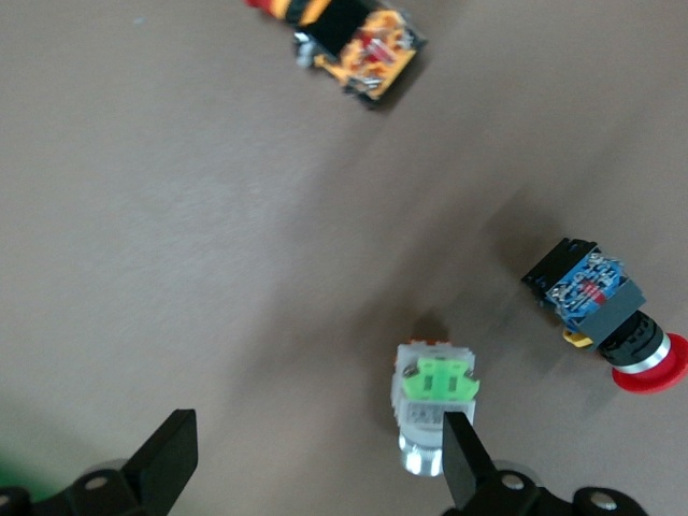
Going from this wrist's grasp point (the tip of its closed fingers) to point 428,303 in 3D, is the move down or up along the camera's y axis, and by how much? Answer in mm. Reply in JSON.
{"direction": "up", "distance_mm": 41}

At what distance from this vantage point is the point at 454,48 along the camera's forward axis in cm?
20.1

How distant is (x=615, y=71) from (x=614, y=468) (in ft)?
0.70

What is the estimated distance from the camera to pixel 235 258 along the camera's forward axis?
0.693 ft

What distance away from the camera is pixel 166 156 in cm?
20.3

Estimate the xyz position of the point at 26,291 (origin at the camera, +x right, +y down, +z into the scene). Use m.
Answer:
(-0.163, 0.015, 0.209)

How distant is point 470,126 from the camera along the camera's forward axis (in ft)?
0.68

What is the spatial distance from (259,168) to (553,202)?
150mm

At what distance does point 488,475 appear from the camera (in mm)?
112

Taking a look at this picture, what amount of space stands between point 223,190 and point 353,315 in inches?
3.59

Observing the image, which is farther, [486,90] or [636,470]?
[636,470]

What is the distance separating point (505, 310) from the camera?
0.22m

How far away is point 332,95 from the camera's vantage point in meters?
0.20

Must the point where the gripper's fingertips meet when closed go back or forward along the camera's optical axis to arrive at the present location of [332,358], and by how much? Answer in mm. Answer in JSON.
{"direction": "forward", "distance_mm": 56}

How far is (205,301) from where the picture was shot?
214 mm

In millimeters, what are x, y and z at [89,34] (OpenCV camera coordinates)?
(-121, -107, 193)

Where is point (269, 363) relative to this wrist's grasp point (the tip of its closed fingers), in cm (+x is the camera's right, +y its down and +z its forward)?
(-3.1, -0.9, 5.6)

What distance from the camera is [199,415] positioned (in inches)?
8.79

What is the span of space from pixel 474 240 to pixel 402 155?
5.7 centimetres

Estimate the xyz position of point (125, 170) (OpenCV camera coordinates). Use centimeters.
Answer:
(-10.9, -4.5, 20.3)

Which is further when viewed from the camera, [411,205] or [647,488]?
[647,488]

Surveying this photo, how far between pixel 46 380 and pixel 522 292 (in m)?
0.26

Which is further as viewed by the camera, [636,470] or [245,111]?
[636,470]

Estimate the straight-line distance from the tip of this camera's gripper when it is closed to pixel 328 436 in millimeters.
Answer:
70
